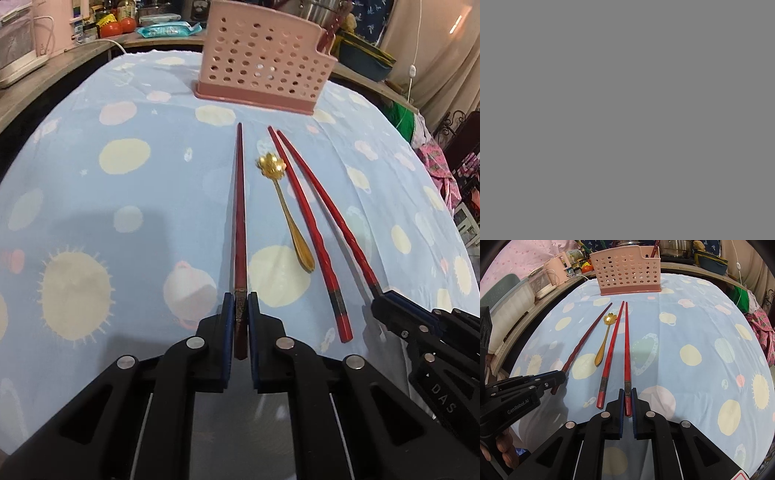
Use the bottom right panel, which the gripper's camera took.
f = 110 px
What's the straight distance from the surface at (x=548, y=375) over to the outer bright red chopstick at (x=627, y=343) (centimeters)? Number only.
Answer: 12.1
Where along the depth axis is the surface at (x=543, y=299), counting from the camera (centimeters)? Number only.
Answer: 42.8
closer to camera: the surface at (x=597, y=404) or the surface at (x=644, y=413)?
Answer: surface at (x=644, y=413)
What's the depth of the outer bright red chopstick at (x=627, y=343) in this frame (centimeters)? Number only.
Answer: 17.2
